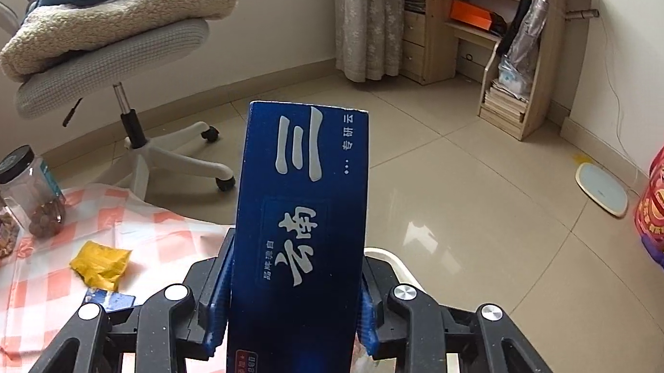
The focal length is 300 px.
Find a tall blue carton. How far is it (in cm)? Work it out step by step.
Pixel: (298, 245)
Edge pixels: (234, 250), (361, 263)
Size in the image = √((361 - 234)² + (263 - 250)²) = 128 px
Real size ≈ 3.8 cm
Depth = focal length × real size / size in the image = 300 × 3.8 / 128 = 8.9 cm
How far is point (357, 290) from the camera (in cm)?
8.3
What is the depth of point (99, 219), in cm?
43.4
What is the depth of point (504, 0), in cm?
98.0
